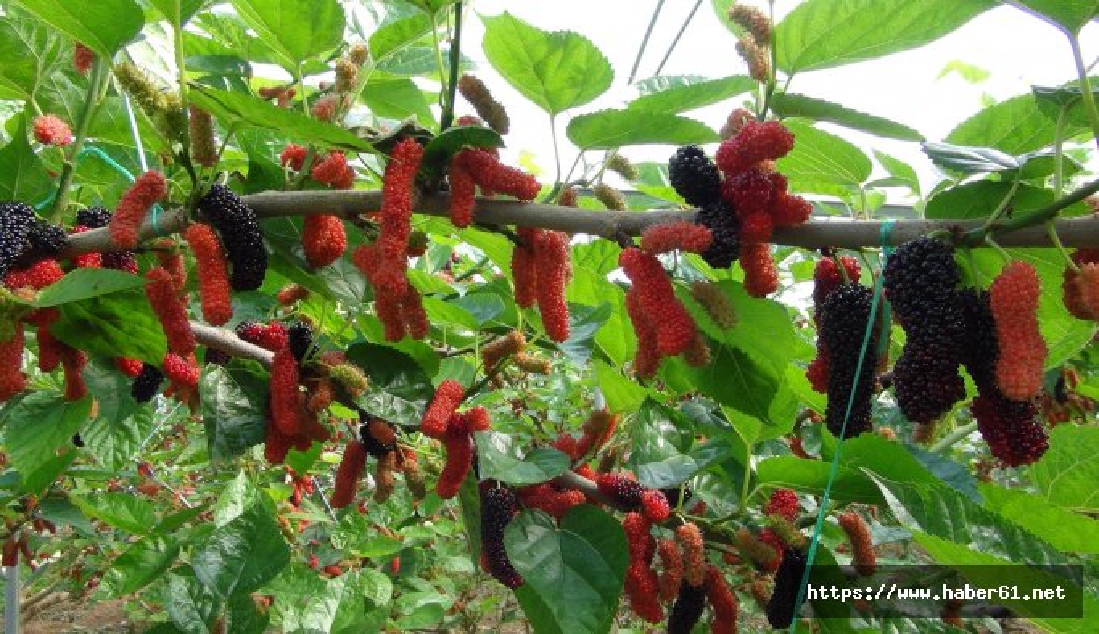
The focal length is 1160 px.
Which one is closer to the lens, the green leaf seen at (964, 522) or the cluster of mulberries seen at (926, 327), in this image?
The cluster of mulberries

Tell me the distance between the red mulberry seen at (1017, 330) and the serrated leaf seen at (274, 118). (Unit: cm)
18.5 centimeters

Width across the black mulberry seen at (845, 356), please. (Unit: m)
0.012 meters

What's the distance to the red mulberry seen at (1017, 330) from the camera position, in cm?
25.8 centimeters

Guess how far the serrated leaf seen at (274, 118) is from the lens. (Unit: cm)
29.3 centimeters

